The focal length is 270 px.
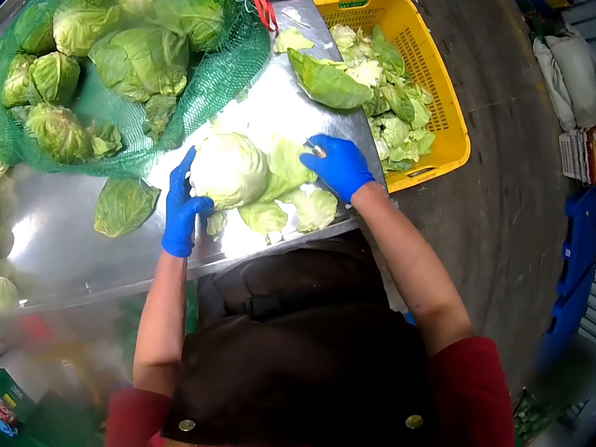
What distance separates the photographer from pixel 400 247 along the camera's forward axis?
1.137 feet

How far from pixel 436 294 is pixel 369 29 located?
0.98 meters

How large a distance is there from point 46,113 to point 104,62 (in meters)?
0.16

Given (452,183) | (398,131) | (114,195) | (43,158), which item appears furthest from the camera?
(452,183)

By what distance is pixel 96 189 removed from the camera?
17.61 inches

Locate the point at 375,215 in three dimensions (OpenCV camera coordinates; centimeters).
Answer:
(10.8, -1.0, 36.1)

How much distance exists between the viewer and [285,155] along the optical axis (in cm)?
44.7

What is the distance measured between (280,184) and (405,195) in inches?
41.26

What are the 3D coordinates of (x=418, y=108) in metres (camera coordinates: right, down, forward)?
(0.437, -0.383, 0.808)

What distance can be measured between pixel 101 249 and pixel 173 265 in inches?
10.34

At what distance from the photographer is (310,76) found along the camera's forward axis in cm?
37.3

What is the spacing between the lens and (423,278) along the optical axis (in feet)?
1.06

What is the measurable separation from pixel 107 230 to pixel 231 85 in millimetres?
365

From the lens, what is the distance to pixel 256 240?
508 mm

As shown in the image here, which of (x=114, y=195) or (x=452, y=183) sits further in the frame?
(x=452, y=183)

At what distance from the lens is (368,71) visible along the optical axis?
0.43m

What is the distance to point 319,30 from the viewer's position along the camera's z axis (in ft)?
1.43

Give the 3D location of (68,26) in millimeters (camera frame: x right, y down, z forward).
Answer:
(-416, -379, 257)

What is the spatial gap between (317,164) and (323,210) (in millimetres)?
108

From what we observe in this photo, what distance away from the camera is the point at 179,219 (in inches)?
13.80

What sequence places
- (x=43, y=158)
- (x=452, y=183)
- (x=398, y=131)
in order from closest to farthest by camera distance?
(x=43, y=158) → (x=398, y=131) → (x=452, y=183)

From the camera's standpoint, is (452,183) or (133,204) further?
(452,183)

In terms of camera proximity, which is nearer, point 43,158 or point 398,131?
point 43,158
